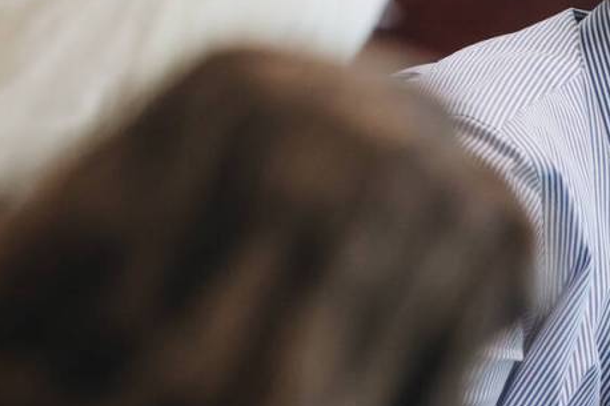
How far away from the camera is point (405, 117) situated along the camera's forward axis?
1092mm

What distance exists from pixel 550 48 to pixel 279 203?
1962 mm

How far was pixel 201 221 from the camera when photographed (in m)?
1.07

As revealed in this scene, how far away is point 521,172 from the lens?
2.65 metres

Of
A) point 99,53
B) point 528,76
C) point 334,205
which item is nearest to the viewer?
point 334,205

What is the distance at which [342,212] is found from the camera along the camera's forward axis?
1.04 meters

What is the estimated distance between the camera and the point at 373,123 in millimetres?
1072

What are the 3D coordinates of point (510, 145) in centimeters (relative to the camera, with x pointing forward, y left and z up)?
(265, -19, 5)

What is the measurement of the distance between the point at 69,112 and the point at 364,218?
23.0 inches

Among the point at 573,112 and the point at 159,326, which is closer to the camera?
the point at 159,326

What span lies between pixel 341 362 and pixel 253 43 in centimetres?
18

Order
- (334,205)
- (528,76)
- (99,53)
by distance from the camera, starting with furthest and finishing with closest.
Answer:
(528,76) → (99,53) → (334,205)

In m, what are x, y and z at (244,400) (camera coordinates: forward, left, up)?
(1.03, 0.02, -0.07)

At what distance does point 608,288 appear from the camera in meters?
2.77

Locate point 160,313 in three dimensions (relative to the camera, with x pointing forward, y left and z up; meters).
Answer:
(1.06, 0.05, -0.04)

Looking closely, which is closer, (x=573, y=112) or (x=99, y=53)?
(x=99, y=53)

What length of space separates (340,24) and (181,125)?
2.04 ft

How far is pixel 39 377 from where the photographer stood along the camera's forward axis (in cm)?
107

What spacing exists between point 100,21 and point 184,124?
1.75 feet

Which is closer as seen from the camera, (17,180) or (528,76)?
(17,180)

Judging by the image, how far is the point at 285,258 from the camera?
41.3 inches

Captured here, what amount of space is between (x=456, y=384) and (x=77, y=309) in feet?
0.48

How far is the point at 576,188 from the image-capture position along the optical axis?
8.95ft
